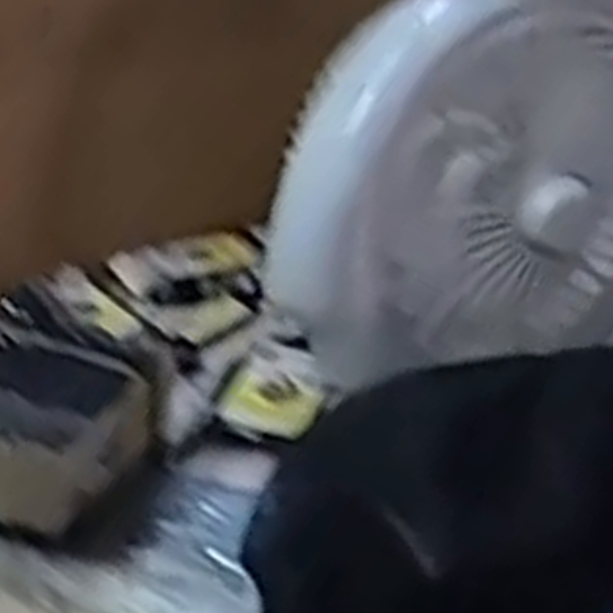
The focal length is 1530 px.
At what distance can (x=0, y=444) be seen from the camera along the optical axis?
2.230ft

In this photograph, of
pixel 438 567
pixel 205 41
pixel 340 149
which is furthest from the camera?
pixel 205 41

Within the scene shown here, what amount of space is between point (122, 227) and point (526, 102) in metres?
0.356

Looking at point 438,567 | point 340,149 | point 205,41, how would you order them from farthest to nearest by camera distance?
point 205,41, point 340,149, point 438,567

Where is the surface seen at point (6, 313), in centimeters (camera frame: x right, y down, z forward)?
(-15.1, 0.3, 76.5)

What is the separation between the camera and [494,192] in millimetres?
765

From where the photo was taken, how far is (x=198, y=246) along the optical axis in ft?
3.115

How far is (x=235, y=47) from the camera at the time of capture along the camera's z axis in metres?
0.949

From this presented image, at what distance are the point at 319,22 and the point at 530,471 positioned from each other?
0.370 m

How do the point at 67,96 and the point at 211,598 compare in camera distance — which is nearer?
the point at 211,598

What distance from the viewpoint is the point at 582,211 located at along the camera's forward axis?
778mm

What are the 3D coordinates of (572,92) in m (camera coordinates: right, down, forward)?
(0.131, -0.105, 0.792)

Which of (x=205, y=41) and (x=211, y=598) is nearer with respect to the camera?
(x=211, y=598)

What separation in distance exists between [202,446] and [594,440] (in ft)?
0.714

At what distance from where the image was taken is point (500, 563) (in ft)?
2.125

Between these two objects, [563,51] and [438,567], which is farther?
[563,51]

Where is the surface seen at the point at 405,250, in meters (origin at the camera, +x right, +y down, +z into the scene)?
(0.050, -0.028, 0.799)

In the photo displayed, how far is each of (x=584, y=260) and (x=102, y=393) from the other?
0.278 metres

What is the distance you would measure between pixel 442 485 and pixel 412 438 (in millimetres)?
24

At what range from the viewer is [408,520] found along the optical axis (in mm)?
647

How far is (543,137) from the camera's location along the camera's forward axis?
81.6cm

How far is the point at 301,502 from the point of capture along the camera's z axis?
25.85 inches

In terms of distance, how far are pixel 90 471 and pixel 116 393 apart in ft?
0.162
